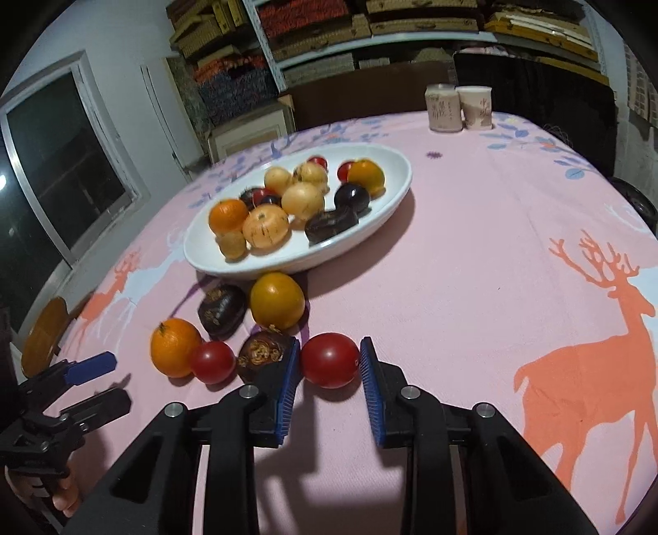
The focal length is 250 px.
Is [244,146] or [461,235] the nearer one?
[461,235]

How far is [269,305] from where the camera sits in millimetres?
154

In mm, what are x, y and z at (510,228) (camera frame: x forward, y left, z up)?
(174, -155, 45)

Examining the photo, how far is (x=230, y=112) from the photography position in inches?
51.49

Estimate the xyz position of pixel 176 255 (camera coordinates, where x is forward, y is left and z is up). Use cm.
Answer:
(30.6, 21.5, 3.5)

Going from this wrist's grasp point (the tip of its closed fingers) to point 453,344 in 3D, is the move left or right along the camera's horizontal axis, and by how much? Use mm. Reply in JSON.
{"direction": "right", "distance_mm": 70}

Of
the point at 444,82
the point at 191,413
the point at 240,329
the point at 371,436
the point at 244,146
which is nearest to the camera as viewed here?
the point at 191,413

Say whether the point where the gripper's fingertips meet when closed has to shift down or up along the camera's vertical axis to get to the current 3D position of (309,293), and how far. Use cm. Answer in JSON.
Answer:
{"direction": "up", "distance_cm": 2.7}

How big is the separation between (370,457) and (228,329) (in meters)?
0.133

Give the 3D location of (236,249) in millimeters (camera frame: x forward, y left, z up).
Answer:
(219, 86, 28)

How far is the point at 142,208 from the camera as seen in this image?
1.099m

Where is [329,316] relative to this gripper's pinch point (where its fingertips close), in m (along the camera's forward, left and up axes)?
(0.042, 0.002, 0.012)

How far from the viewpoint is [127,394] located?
0.534ft

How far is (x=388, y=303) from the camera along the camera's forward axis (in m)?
0.164

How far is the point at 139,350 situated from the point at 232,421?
21.7cm

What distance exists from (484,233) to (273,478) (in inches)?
8.94

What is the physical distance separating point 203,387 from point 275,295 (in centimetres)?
8.9

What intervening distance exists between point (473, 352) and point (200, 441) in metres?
0.137

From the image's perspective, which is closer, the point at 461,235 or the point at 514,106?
the point at 461,235

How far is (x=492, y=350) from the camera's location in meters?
0.119

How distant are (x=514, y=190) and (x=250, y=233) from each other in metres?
0.273

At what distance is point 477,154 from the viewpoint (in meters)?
0.284

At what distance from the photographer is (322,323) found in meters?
0.169

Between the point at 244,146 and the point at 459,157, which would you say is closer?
the point at 459,157

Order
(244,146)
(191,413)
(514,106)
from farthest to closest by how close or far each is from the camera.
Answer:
(244,146)
(514,106)
(191,413)

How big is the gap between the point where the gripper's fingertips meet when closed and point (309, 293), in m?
0.070

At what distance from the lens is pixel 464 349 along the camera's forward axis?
0.126 m
